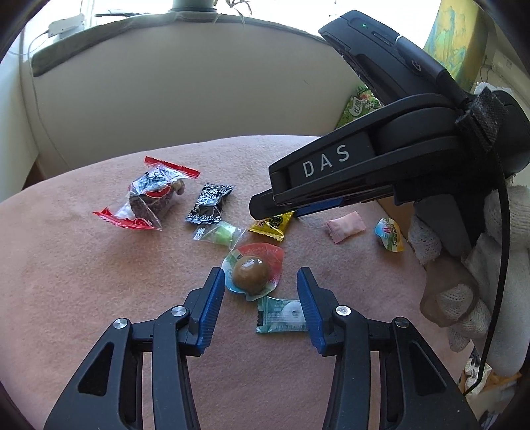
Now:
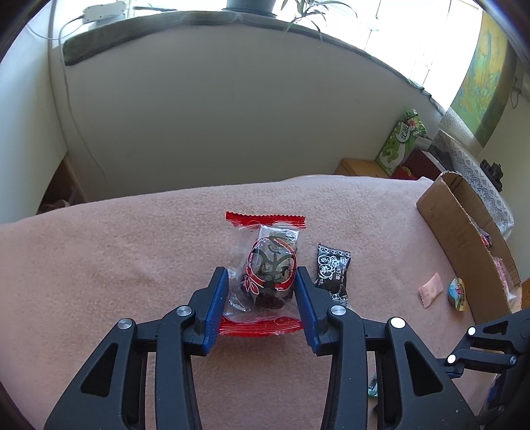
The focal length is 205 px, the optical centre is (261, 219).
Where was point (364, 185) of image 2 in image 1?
[272, 139]
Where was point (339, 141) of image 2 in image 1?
[289, 120]
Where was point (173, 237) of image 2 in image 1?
[98, 188]
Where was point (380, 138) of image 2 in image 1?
[332, 115]
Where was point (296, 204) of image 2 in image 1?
[194, 156]
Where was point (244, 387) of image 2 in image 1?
[124, 289]
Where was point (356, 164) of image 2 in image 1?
hidden
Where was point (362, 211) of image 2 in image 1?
[262, 158]
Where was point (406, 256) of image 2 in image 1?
hidden
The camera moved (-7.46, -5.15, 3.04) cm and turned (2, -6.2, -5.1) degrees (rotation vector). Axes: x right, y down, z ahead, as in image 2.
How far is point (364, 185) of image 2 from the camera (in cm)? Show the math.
Match in image 1: (272, 139)
Lens distortion: too large to triangulate
Depth ≈ 22.5 cm
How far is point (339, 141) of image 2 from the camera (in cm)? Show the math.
Match in image 1: (289, 120)
Lens distortion: too large to triangulate
Depth ≈ 68.4 cm
